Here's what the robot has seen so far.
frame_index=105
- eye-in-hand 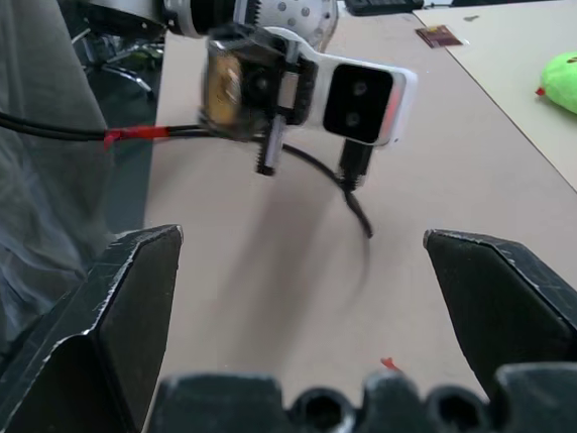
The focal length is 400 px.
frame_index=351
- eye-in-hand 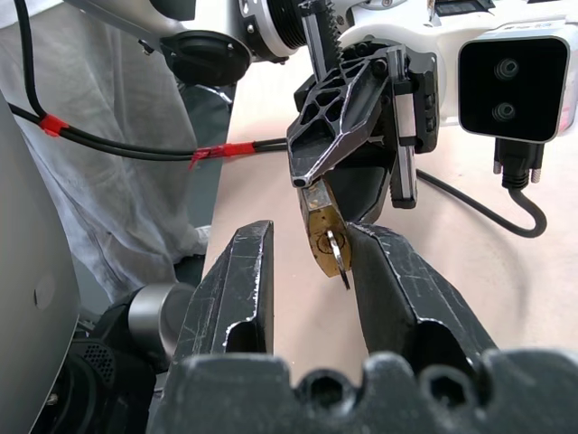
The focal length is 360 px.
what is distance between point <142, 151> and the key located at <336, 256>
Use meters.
0.290m

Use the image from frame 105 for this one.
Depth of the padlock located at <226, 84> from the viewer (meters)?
0.160m

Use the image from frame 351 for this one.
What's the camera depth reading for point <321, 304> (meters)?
0.246m

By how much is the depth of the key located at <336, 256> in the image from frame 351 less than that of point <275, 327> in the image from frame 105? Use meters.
0.182m

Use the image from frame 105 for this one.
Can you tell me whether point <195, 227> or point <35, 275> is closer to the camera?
point <195, 227>

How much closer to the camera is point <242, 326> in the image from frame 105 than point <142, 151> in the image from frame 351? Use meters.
0.060m

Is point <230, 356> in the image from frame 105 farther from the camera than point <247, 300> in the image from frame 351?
yes

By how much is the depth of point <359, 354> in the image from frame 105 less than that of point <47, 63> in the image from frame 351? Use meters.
0.220m

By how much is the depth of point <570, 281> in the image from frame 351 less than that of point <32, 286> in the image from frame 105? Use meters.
0.417m

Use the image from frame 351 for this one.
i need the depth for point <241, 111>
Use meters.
0.432m

